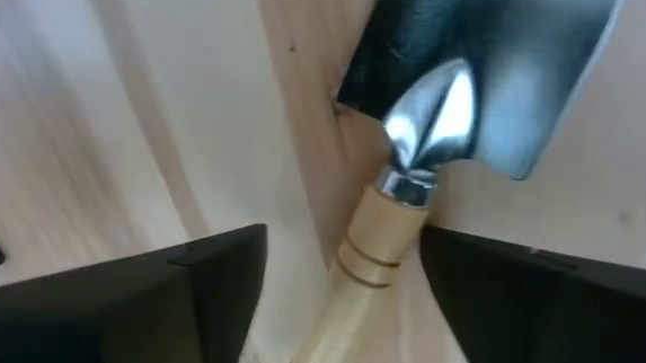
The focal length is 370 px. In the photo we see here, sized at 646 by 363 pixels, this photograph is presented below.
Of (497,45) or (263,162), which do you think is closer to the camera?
(497,45)

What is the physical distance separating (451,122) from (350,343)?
0.063 m

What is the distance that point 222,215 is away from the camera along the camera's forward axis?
102 millimetres

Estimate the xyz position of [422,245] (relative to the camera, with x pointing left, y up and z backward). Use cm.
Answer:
(-2.6, -1.7, -9.7)

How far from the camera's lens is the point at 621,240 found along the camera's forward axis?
0.088 m

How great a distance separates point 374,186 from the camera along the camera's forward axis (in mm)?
85

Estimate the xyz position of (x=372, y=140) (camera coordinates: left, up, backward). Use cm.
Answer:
(-1.2, 1.0, -8.7)

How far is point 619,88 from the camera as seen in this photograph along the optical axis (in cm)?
7.3

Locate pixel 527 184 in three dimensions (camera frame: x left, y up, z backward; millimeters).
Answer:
(-47, -1, -85)

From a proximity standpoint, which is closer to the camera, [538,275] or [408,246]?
[538,275]

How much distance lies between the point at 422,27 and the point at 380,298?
0.212ft

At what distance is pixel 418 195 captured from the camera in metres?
0.082

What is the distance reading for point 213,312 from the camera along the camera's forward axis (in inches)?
2.71

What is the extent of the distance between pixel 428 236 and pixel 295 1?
0.063 m

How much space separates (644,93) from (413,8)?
48 mm

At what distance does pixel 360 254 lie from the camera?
9.0cm

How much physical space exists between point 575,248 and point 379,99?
0.062 m

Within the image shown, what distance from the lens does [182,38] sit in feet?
0.263

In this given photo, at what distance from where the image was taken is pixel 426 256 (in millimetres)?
97

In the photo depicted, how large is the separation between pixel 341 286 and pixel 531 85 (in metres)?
0.062
